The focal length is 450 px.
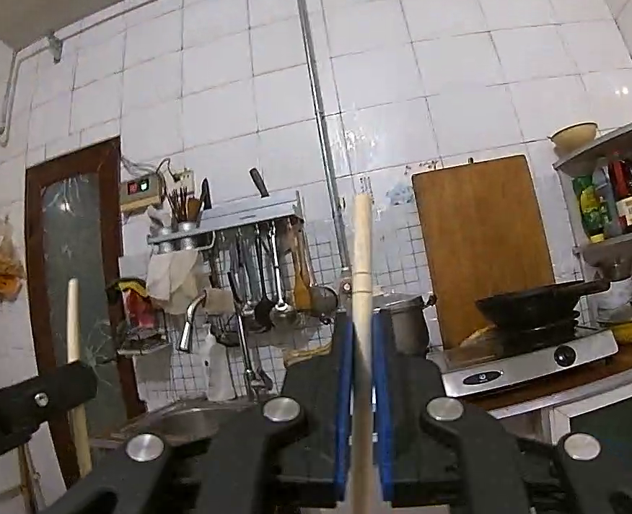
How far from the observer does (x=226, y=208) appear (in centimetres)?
163.2

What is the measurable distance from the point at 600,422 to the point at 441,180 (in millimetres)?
966

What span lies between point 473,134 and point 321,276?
2.462 feet

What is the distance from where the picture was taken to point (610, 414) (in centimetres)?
81.6

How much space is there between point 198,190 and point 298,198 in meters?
0.41

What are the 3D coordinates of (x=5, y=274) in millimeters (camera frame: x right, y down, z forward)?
(-1548, 134, 1819)

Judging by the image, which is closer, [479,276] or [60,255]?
[479,276]

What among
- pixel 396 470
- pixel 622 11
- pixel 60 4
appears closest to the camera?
pixel 396 470

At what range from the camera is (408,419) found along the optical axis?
8.0 centimetres

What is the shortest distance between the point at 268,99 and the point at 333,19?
1.443 feet

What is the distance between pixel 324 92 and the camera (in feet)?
5.32

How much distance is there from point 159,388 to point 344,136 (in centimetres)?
122.7

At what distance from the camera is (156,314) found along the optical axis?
165.2 centimetres

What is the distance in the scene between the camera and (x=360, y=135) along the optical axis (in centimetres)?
158.0

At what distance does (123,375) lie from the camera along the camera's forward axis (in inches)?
67.43

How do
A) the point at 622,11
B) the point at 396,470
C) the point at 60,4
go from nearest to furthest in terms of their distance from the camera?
the point at 396,470
the point at 622,11
the point at 60,4

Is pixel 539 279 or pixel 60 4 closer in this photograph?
pixel 539 279

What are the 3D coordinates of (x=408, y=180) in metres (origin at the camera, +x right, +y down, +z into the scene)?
(0.327, -0.268, 1.533)

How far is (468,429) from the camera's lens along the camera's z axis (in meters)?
0.07

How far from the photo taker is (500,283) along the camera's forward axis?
55.34 inches

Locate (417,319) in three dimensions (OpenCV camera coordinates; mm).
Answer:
(262, 166, 1138)

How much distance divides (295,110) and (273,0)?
570 mm

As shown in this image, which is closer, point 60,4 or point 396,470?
point 396,470
